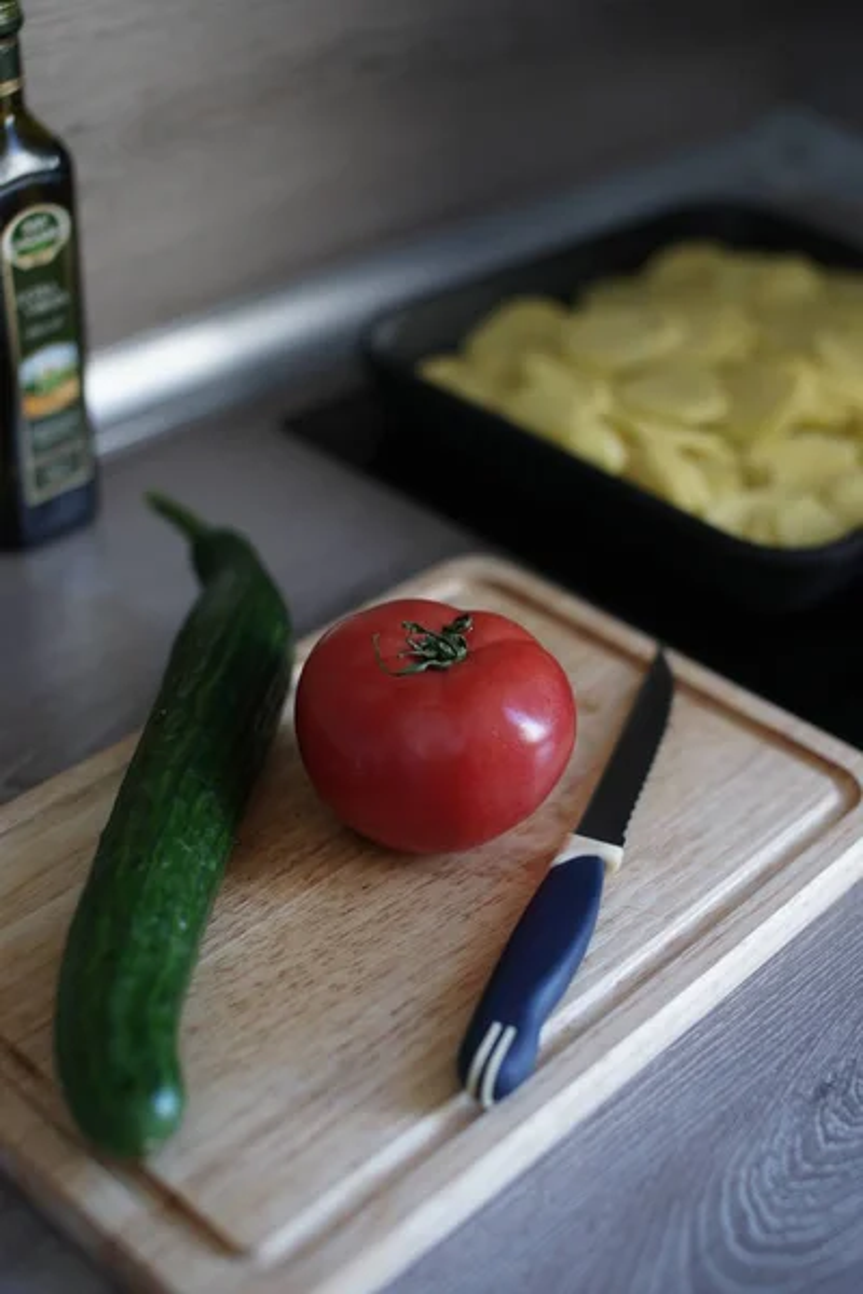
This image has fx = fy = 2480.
Which is further off, the knife or point [527, 290]? Format: JSON
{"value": "point [527, 290]"}
Depth reading at the cucumber at [171, 850]? Answer in cm. A rough figure will do. Format: JSON
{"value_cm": 72}
Give me the direct distance from the cucumber at [171, 850] to the tomato at [432, 723]. Answer in cm. A rough figure will do. Format: JSON
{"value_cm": 9}
Camera-wise, point [57, 456] or the tomato stem at [430, 645], which is closer? Format: JSON
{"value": "tomato stem at [430, 645]"}
Let me know how far beyond the tomato at [432, 723] point [527, 488] sits along the viewing direction. Answer in cm. A rough figure will do. Format: JSON
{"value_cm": 21}
Looking at this photo, what's the depth of point [434, 423]? Answer in cm. A rough figure will do. Format: JSON
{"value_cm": 97}
how far away is the tomato stem at [430, 645] from the knife at [562, 909]
Answer in cm. A rough figure will do. Format: JSON
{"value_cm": 9}
Please estimate how far point [527, 290] lies from point [57, 456]. Answer in cm. A rough figure will do. Format: JSON
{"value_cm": 28}
